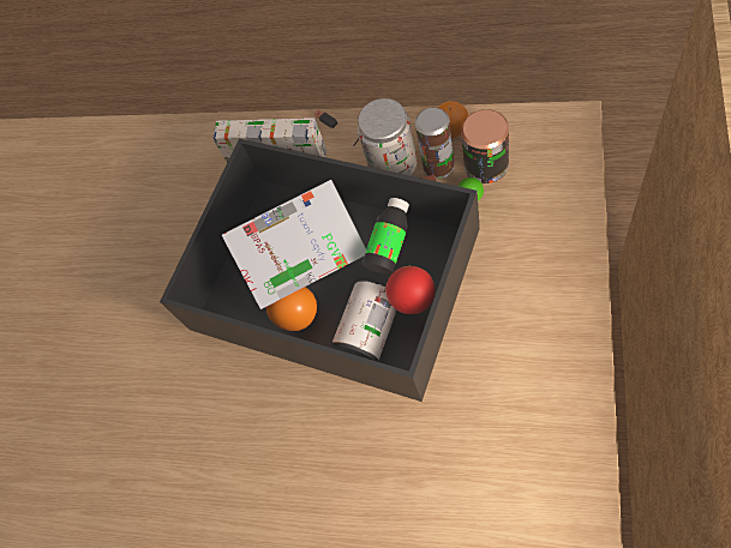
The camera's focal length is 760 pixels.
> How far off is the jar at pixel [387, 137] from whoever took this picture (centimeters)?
116.5 cm
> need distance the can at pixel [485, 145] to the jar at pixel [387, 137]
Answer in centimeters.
15.1 cm
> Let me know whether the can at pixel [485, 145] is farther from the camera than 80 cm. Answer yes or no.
yes
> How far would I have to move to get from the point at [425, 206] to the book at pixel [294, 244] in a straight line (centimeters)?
22.6 cm
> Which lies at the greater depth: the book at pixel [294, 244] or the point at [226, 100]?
the point at [226, 100]
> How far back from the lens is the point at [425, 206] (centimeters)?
120.2 cm
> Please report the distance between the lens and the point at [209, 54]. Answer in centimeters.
238.2 cm
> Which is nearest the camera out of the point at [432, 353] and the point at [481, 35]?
the point at [432, 353]
